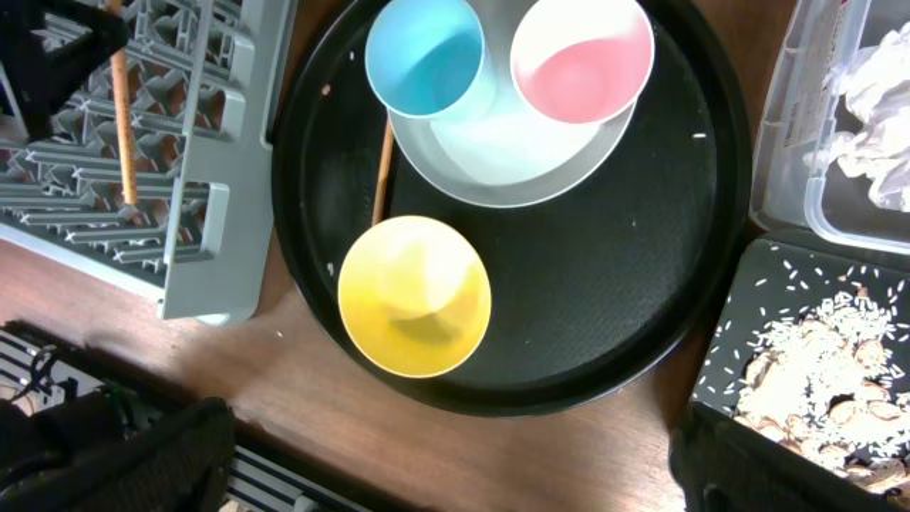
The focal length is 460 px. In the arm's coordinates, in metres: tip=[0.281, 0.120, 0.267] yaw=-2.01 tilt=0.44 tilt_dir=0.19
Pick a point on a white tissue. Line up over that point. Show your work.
White tissue: at (875, 86)
Where the gripper would land: (548, 274)
Error right in the image ~ 0.187 m
Error up in the image ~ 0.122 m
Image right, in the arm's axes = (cos(yaw), sin(yaw)) = (cos(-2.01), sin(-2.01)) = (-0.425, -0.905)
Image up, in the arm's axes = (-sin(yaw), cos(yaw)) = (0.905, -0.425)
Move = error right * image right + error up * image up = 0.187 * (-0.425, -0.905) + 0.122 * (0.905, -0.425) = (0.031, -0.221) m
Target = tip + move = (0.281, 0.120) + (0.031, -0.221) = (0.312, -0.101) m
Distance to move = sqrt(0.031**2 + (-0.221)**2) = 0.223 m
Already lined up (within 0.02 m)? 0.223 >= 0.02, so no
